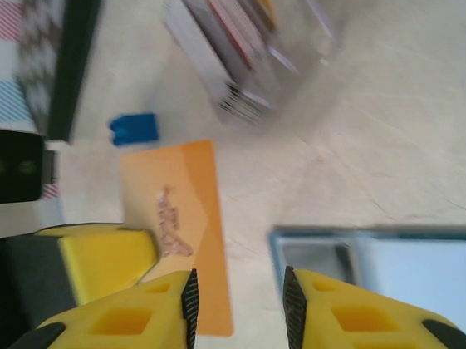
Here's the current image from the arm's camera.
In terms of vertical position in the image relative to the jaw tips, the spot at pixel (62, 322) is further down.
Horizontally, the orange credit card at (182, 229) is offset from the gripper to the left.
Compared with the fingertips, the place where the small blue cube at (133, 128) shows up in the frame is higher.
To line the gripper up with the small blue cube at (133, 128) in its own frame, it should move 4.3 inches to the left and 1.8 inches down.
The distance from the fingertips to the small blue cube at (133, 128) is 11.0 inches.
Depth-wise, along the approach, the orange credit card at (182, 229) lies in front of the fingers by 2.0 inches.
